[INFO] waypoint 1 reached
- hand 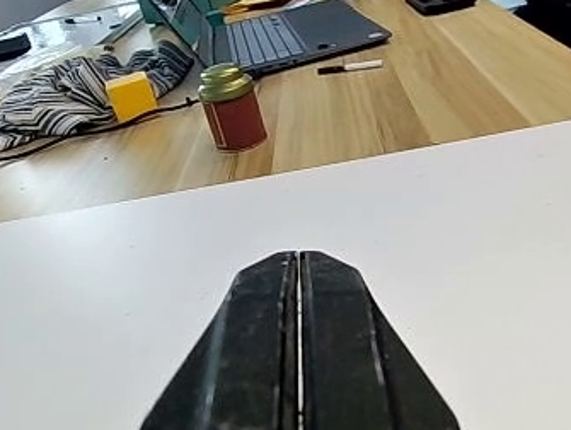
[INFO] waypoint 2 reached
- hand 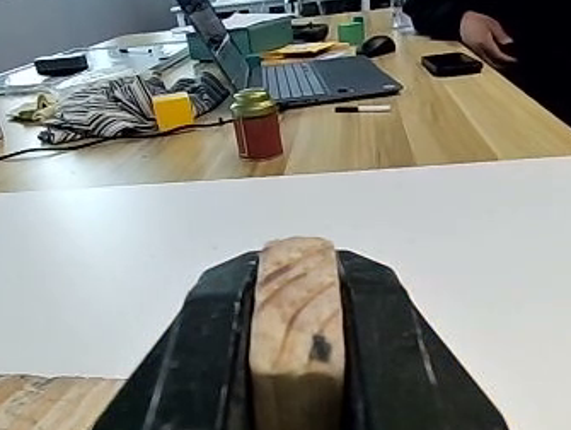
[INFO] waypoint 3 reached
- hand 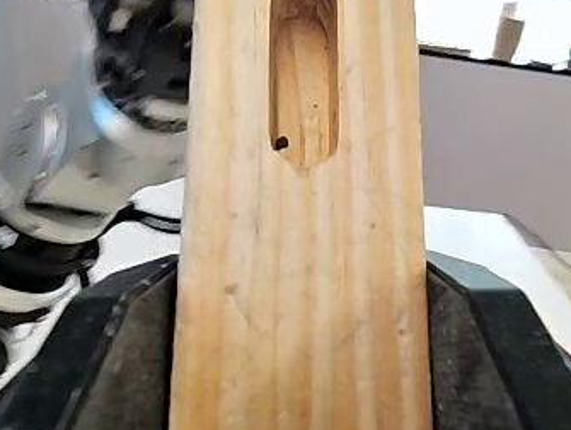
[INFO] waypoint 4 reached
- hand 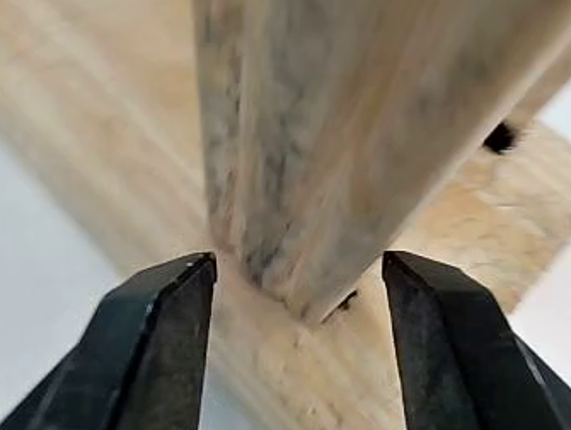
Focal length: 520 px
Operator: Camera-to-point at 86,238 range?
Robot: 0.142m.
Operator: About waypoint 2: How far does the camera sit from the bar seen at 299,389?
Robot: 0.062m.
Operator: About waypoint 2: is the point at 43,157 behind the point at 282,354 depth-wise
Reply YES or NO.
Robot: YES.
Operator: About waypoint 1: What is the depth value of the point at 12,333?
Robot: 0.304m.
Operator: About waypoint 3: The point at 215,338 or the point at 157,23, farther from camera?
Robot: The point at 157,23.
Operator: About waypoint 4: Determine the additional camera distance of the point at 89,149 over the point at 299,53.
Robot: 0.085m.
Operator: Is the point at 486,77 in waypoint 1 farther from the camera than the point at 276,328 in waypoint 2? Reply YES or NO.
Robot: YES.
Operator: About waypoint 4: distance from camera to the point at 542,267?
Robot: 0.140m.
